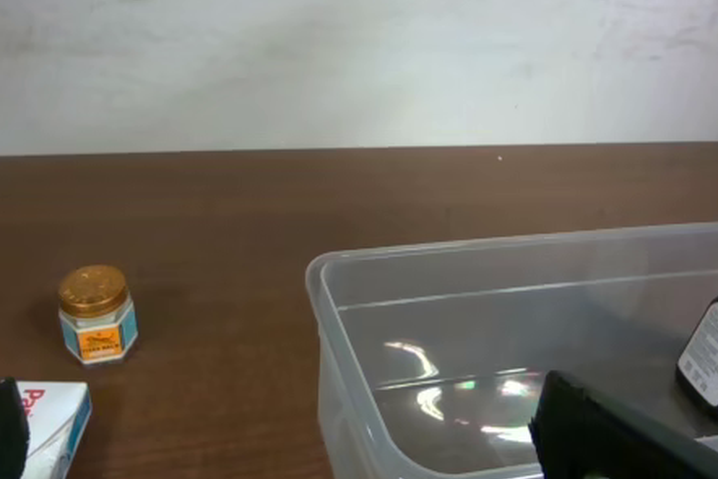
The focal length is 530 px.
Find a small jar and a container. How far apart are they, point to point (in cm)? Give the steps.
Small jar: at (98, 314), depth ~ 30.5 cm
Container: at (452, 319), depth ~ 29.5 cm
Difference in the image plane ~ 20.2 cm
Depth difference = 30.5 - 29.5 = 1.0 cm
Straight-line distance = sqrt(difference in the image plane**2 + depth difference**2) = sqrt(20.2**2 + 1.0**2) = 20.2 cm
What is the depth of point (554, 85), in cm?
65.1
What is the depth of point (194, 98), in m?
0.590
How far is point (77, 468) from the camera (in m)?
0.263
